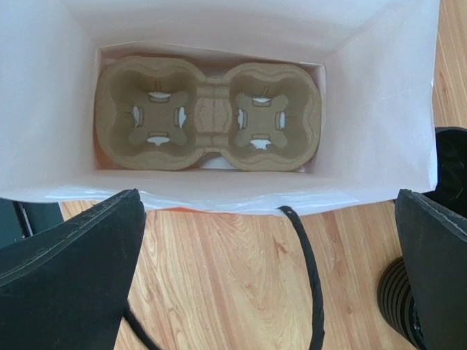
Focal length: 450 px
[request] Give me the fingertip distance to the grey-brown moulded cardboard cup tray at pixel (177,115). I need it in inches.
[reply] 12.9
